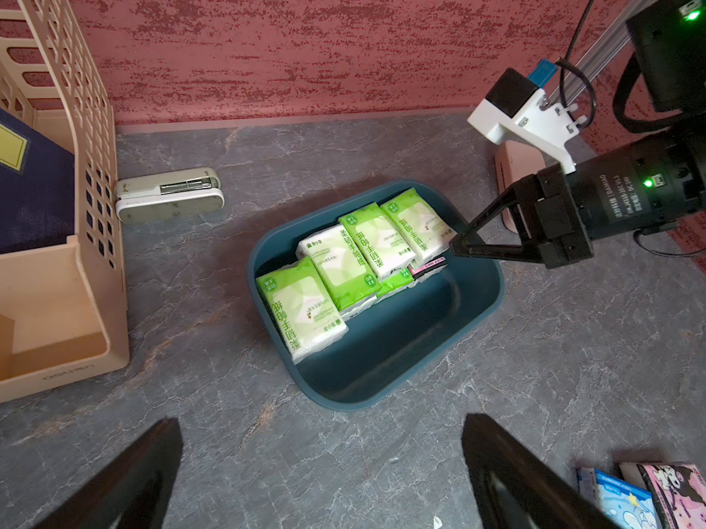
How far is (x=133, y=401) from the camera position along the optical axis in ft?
0.760

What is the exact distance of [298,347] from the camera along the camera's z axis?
23.4 centimetres

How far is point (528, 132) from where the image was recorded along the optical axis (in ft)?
0.838

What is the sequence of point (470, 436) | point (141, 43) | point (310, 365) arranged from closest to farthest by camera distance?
point (470, 436) → point (310, 365) → point (141, 43)

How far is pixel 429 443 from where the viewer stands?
292 mm

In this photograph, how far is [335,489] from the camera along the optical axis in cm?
25.1

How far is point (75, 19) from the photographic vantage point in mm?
269

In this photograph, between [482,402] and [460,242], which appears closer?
[460,242]

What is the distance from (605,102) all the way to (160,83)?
2.690 ft

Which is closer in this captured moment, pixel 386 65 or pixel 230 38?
pixel 230 38

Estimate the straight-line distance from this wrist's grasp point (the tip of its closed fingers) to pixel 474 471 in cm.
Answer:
4.7

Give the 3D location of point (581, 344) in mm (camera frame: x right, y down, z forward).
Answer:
(282, 93, 404)

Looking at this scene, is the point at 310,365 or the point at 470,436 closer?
the point at 470,436

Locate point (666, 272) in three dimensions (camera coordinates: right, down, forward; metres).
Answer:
(0.489, 0.011, 0.522)

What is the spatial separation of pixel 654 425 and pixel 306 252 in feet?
1.442

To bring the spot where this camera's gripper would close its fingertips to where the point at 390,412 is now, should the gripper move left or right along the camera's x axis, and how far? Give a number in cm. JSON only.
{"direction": "right", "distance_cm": 4.4}

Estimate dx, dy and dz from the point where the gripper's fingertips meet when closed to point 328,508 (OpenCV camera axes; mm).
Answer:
(-11, 137, 149)

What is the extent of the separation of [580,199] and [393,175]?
0.252m

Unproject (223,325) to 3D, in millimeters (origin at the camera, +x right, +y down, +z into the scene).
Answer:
(-127, 56, 280)

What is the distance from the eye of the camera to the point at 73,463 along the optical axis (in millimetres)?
204

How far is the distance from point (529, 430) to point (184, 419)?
0.337 metres

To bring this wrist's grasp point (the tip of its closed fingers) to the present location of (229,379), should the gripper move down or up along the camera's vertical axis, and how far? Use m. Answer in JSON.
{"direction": "down", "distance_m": 0.048}

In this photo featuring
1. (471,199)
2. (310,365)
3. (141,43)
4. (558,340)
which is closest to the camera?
(310,365)

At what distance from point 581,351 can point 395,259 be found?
27.6 centimetres

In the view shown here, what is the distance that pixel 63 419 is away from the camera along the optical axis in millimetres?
212

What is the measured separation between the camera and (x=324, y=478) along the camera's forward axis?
252 mm

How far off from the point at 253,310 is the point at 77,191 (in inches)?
6.67
